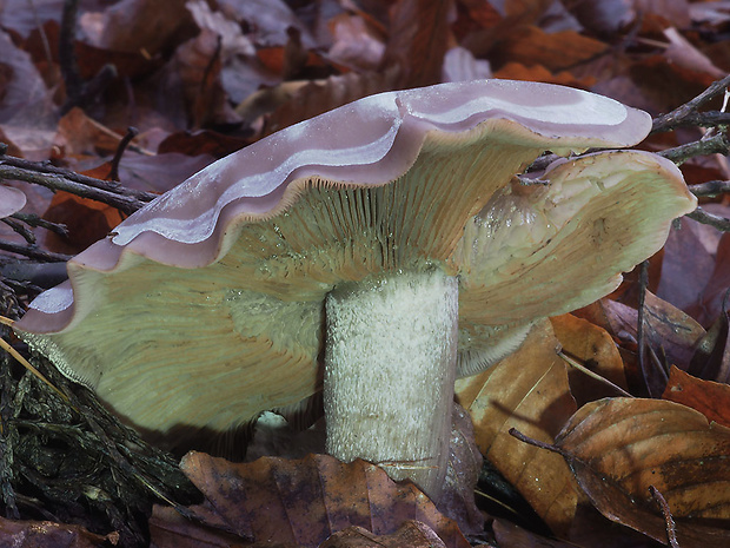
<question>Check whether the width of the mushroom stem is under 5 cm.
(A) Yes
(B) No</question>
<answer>(A)</answer>
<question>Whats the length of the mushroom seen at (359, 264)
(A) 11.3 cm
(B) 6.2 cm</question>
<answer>(A)</answer>
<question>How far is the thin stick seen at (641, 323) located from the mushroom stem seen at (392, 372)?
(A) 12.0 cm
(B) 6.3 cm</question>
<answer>(B)</answer>
